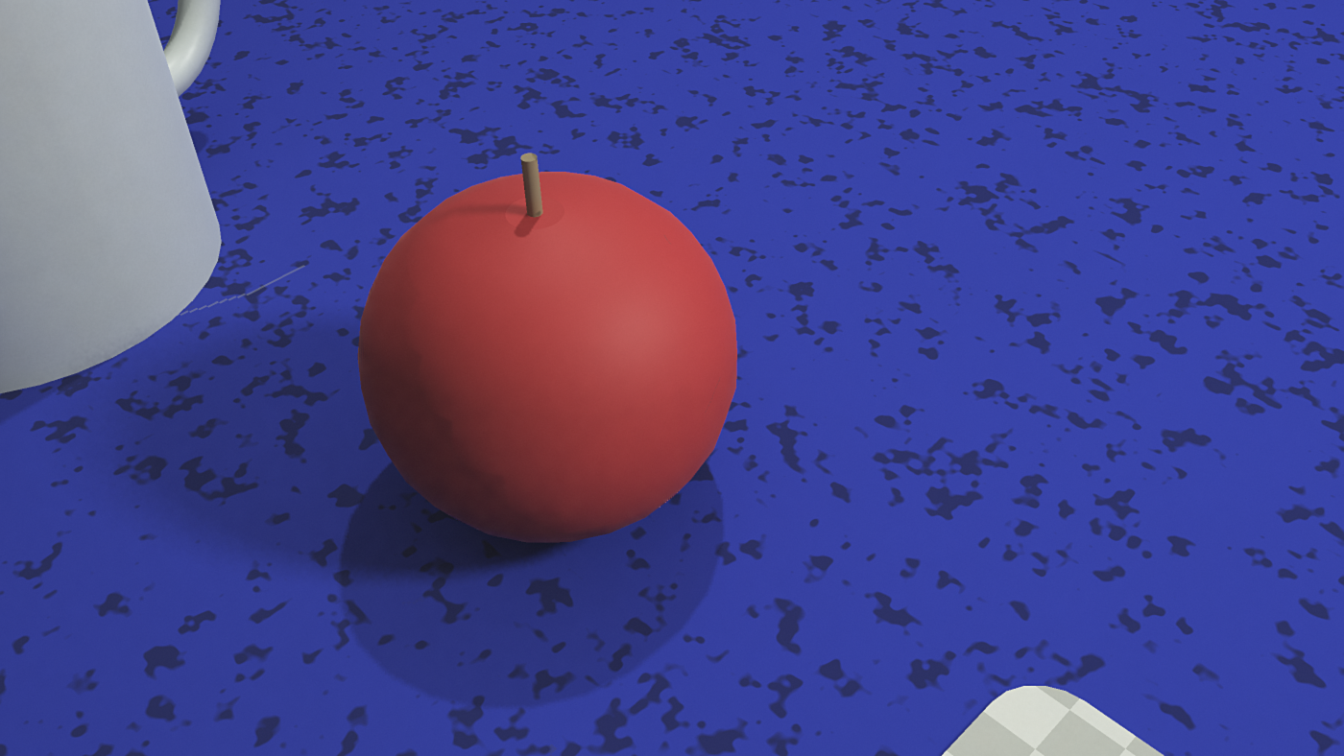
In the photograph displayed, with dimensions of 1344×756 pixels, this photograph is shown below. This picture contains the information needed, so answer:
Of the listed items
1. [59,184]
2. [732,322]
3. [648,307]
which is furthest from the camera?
[59,184]

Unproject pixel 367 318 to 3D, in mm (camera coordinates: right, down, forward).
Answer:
(-50, -10, 201)

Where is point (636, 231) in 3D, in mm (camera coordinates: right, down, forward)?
(-6, -23, 196)

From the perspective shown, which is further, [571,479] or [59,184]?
[59,184]

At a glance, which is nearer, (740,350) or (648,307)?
(648,307)

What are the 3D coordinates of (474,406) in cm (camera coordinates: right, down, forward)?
(-3.0, 0.4, 18.4)

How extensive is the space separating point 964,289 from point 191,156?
0.176 metres

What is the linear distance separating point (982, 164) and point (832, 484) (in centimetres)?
12.1

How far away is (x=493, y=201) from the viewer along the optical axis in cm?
19.8

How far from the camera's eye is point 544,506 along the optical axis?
0.632 ft

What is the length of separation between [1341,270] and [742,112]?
5.98 inches

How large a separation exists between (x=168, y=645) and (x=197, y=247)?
104 mm

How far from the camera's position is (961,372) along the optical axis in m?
0.255

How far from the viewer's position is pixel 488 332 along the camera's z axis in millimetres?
183

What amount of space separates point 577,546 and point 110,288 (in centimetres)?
11.6

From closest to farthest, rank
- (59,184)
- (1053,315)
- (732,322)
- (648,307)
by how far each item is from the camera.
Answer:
(648,307) < (732,322) < (59,184) < (1053,315)

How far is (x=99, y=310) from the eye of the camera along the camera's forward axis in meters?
0.255

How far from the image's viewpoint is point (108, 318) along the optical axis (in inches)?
10.15

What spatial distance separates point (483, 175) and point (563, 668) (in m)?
0.153

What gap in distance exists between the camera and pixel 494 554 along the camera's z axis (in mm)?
221

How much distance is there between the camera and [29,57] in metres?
0.222

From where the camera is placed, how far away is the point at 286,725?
7.68 inches
